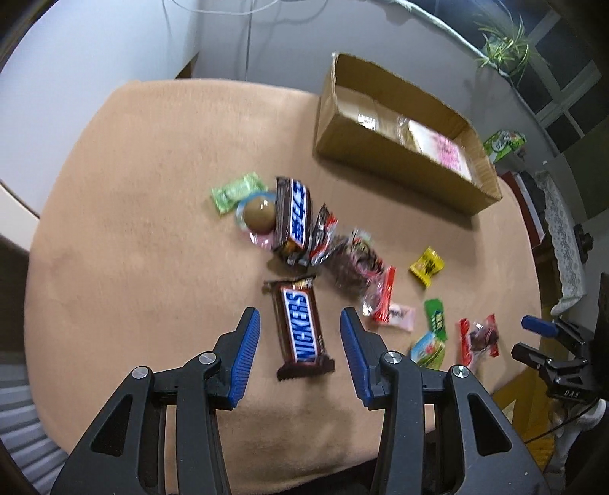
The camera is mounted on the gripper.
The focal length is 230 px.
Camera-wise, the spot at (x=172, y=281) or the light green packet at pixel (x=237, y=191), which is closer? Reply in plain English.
From the camera's viewpoint, the closer of the spot at (x=172, y=281) and the light green packet at pixel (x=237, y=191) is the spot at (x=172, y=281).

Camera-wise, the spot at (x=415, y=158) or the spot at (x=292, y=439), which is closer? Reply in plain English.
From the camera's viewpoint, the closer of the spot at (x=415, y=158) and the spot at (x=292, y=439) is the spot at (x=292, y=439).

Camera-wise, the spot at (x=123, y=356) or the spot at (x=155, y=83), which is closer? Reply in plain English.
From the camera's viewpoint, the closer of the spot at (x=123, y=356) and the spot at (x=155, y=83) is the spot at (x=123, y=356).

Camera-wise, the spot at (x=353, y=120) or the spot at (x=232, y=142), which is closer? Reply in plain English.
From the camera's viewpoint, the closer of the spot at (x=353, y=120) and the spot at (x=232, y=142) is the spot at (x=353, y=120).

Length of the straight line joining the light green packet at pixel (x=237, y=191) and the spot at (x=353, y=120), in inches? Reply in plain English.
The distance separating the light green packet at pixel (x=237, y=191) and the spot at (x=353, y=120) is roughly 5 inches.

